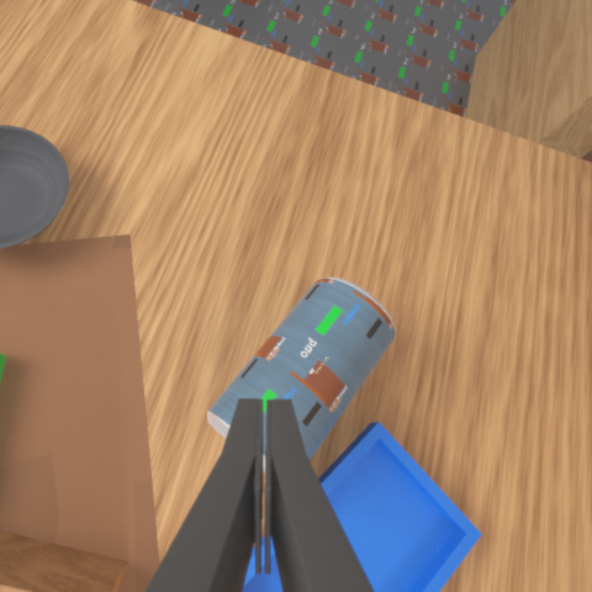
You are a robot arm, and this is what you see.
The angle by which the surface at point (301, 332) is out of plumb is 54°.
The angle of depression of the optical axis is 68°.
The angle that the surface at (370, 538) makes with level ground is 0°.
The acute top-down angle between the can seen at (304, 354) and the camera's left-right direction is 53°.
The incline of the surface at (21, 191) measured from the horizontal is 0°.
